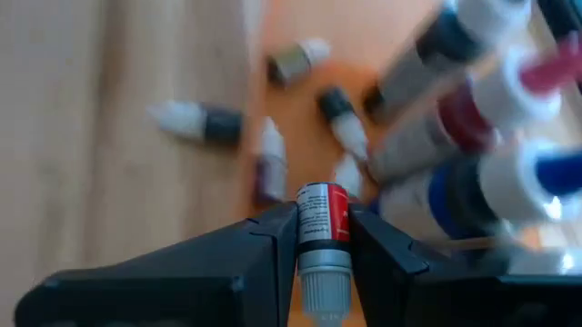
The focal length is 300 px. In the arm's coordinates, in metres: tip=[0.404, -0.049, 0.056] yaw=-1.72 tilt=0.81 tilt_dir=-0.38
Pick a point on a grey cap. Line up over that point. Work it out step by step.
Grey cap: pixel (320, 272)
Where the gripper would land: (324, 214)
Error right in the picture ~ -0.007 m
Error up in the picture ~ -0.021 m
Picture right, in the arm's axes = (cos(yaw), sin(yaw)) = (cos(-1.72), sin(-1.72)) = (-0.149, -0.989)
Picture up, in the arm's axes = (-sin(yaw), cos(yaw)) = (0.989, -0.149)
Move = error right * picture right + error up * picture up = -0.007 * (-0.149, -0.989) + (-0.021) * (0.989, -0.149) = (-0.020, 0.010) m
Goal = tip + move = (0.404, -0.049) + (-0.020, 0.010) = (0.384, -0.039) m
Distance to move = sqrt((-0.020)**2 + 0.010**2) = 0.022 m
Lined up to begin with (within 0.02 m)? 0.022 >= 0.02, so no
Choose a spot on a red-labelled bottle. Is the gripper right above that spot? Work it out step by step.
Red-labelled bottle: pixel (320, 213)
Where the gripper would land: (324, 214)
Error right in the picture ~ -0.006 m
Error up in the picture ~ -0.004 m
Picture right, in the arm's axes = (cos(yaw), sin(yaw)) = (cos(-1.72), sin(-1.72)) = (-0.149, -0.989)
Picture up, in the arm's axes = (-sin(yaw), cos(yaw)) = (0.989, -0.149)
Move = error right * picture right + error up * picture up = -0.006 * (-0.149, -0.989) + (-0.004) * (0.989, -0.149) = (-0.003, 0.007) m
Goal = tip + move = (0.404, -0.049) + (-0.003, 0.007) = (0.401, -0.042) m
Distance to move = sqrt((-0.003)**2 + 0.007**2) = 0.008 m
Lined up (within 0.02 m)? 0.008 < 0.02, so yes
